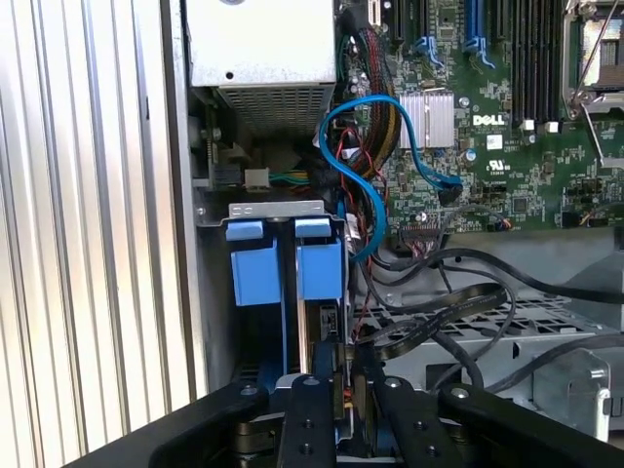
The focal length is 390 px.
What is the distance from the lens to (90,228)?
324 millimetres

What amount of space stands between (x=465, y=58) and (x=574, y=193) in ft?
0.486

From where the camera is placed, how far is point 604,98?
315mm

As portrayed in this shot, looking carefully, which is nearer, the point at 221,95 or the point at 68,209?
the point at 221,95

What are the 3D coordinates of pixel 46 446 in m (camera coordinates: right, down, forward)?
(-0.233, 0.182, 0.336)

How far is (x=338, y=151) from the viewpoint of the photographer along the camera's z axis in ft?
0.895

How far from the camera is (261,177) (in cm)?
23.0

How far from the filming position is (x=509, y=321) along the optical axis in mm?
253

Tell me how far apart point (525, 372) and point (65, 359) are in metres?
0.361

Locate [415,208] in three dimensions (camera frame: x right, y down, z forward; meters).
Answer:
(0.087, -0.026, 0.321)

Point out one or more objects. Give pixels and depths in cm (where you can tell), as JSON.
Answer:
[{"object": "blue cable", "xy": [367, 187]}, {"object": "disk", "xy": [320, 279], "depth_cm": 18.3}]

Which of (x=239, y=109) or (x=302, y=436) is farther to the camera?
(x=239, y=109)

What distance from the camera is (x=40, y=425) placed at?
335 millimetres

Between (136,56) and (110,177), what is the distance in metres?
0.103

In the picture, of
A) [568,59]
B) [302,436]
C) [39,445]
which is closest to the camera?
[302,436]

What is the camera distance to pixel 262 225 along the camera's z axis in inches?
7.06

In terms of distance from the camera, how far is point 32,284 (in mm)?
325

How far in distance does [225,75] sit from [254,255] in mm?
80
